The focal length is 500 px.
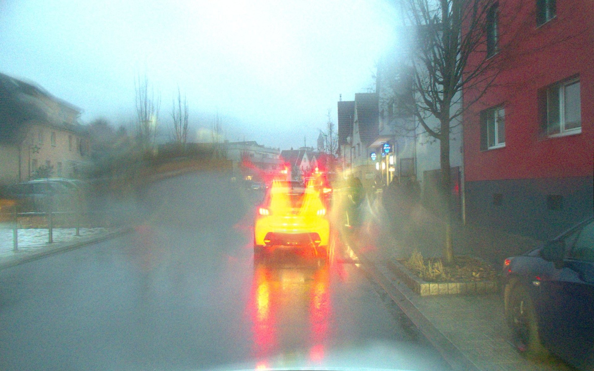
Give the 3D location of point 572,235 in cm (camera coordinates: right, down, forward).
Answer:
(208, 39, 383)

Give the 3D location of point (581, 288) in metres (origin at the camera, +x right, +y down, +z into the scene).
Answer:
(1.95, 0.70, 3.48)

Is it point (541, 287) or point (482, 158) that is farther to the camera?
point (482, 158)

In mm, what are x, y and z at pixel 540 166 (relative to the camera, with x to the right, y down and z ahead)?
(5749, -364, 12034)

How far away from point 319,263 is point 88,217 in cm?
871

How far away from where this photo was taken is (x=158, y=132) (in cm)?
2314

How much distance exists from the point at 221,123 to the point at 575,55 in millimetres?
35445

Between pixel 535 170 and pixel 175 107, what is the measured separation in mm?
21779

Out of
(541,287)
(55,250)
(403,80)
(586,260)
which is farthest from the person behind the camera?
(55,250)

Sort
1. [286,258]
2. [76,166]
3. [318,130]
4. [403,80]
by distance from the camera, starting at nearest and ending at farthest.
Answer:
[403,80], [286,258], [318,130], [76,166]

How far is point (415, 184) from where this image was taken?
742 inches

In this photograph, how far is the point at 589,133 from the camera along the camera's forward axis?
1004 centimetres

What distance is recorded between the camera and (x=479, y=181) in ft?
51.9

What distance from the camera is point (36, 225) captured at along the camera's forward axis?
15465 mm

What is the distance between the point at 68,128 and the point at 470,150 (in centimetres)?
4394

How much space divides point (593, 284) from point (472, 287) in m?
3.56

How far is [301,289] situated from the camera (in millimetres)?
10397

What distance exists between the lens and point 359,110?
50.8 metres

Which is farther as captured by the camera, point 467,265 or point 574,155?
point 574,155

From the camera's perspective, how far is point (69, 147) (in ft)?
163

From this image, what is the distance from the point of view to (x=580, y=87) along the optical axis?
10.2m

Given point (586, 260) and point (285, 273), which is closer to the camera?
point (586, 260)

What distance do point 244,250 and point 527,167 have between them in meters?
7.46
